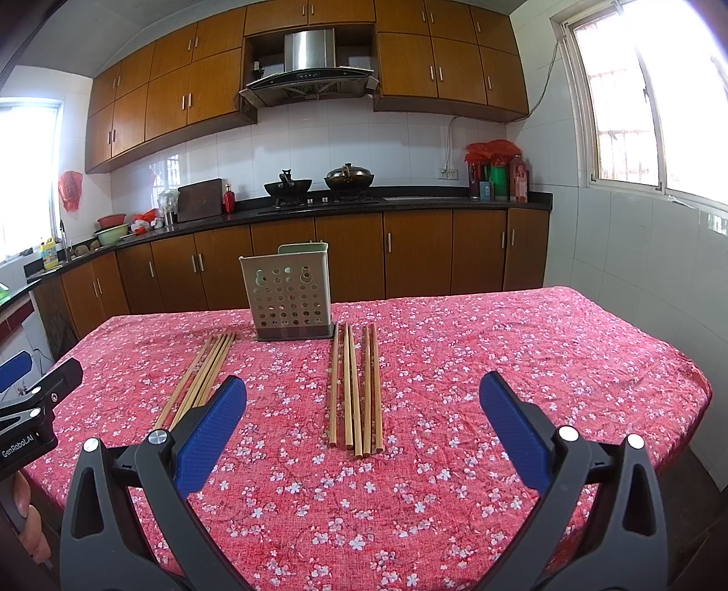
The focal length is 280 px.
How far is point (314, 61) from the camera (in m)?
1.378
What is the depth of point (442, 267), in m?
1.688
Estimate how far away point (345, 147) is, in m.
1.914
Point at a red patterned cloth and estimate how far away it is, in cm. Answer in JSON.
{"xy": [423, 513], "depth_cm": 17.3}
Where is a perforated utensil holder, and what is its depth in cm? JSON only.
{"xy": [286, 286], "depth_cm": 41.7}
